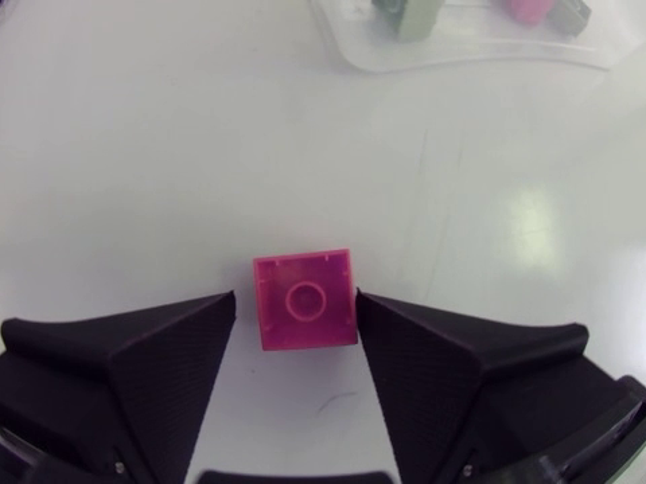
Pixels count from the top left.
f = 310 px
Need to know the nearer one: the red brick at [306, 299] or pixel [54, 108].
the red brick at [306, 299]
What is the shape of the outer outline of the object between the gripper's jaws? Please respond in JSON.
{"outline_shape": "square"}
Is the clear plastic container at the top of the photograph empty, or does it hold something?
The clear plastic container is not empty, as it holds several small objects.
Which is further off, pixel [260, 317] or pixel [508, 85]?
pixel [508, 85]
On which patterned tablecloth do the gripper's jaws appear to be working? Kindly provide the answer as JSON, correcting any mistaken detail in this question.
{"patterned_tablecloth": false, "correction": "The surface is plain, pale and glossy, with no patterned tablecloth in view."}
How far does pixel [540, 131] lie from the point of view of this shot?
12.1 centimeters
